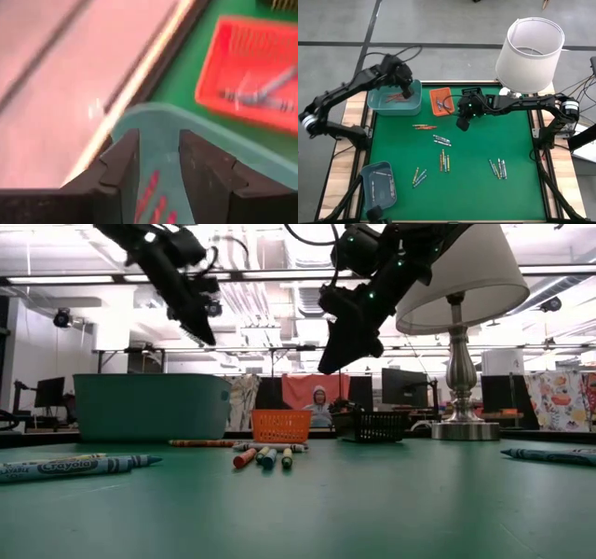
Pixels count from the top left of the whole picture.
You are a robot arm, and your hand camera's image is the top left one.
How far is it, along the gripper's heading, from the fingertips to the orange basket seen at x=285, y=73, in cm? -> 19.2 centimetres
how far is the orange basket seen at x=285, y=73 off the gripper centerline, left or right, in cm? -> Right: 17.1 centimetres
